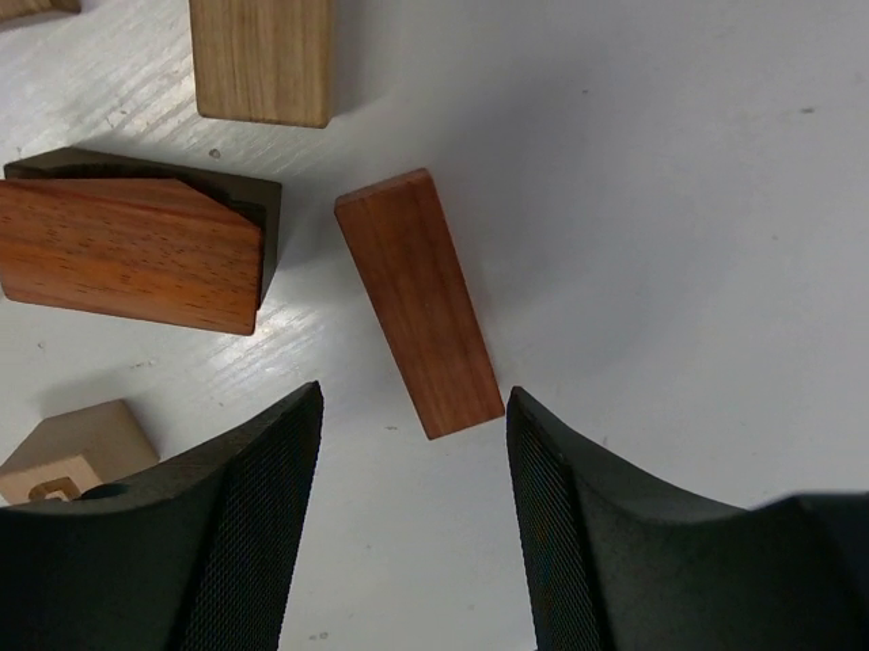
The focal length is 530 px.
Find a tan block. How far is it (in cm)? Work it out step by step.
Pixel: (262, 61)
Edges: (193, 64), (331, 64)
Size in the image = 331 - 193 = 138 px
True size ≈ 3.1 cm
Distance = focal length * true size / size in the image = 530 * 3.1 / 138 = 11.9 cm
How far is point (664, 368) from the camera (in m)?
0.206
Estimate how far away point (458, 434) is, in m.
0.209
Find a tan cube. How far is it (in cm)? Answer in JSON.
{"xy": [75, 449], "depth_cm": 16.5}
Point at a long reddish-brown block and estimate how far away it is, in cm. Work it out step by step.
Pixel: (418, 301)
Edges: (380, 319), (467, 290)
Size in the image = sqrt((467 - 380)^2 + (319 - 290)^2) = 92 px
True size ≈ 2.9 cm
Distance = focal length * true size / size in the image = 530 * 2.9 / 92 = 16.7 cm
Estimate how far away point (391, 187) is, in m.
0.149
